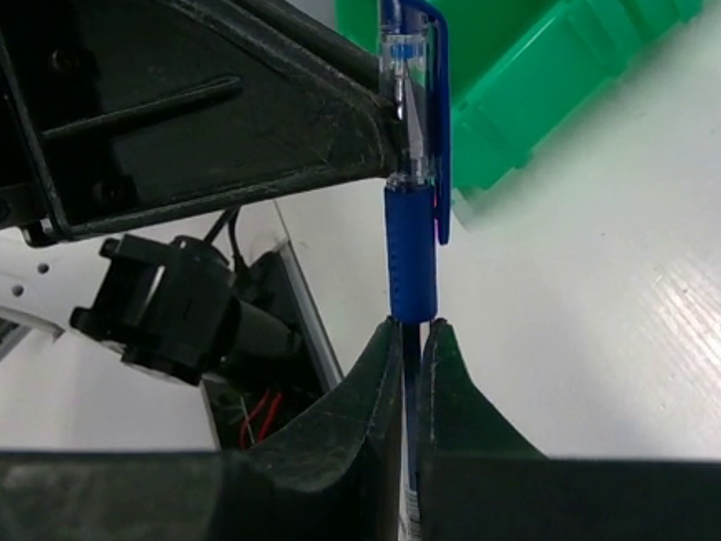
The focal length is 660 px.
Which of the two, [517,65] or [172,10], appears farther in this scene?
[517,65]

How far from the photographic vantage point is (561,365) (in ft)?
1.207

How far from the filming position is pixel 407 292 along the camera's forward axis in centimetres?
13.6

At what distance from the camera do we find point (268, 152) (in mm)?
136

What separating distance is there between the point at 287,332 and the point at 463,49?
25.3 cm

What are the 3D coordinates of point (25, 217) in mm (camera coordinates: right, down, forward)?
(-76, -12, 158)

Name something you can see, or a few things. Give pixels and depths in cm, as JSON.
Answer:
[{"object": "pen", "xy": [413, 217], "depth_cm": 12.9}]

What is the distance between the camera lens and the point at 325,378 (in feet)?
1.563

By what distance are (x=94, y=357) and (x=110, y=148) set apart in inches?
23.56

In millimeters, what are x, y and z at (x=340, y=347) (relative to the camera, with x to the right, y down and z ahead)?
(-14, 56, 489)

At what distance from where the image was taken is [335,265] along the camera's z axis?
0.530m

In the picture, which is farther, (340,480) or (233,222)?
(233,222)

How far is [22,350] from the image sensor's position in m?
0.815

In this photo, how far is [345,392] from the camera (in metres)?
0.102

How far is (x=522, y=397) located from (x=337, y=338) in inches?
6.47

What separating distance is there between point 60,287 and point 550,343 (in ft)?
0.966

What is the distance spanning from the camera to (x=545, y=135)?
0.445m

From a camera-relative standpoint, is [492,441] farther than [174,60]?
No
